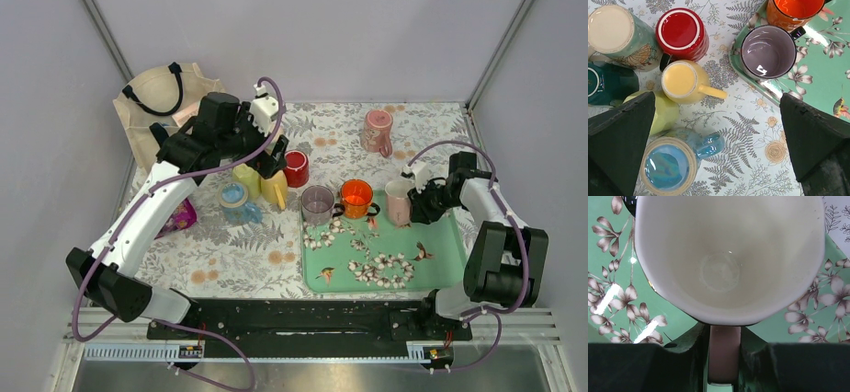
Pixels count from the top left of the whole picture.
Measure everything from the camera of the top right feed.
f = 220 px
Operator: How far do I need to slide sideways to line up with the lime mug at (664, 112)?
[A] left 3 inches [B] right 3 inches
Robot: A
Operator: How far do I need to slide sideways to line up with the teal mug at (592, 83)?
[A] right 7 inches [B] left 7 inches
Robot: B
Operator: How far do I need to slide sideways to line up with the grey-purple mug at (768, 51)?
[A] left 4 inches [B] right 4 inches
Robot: B
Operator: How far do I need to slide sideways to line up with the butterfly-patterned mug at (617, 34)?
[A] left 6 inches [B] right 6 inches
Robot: A
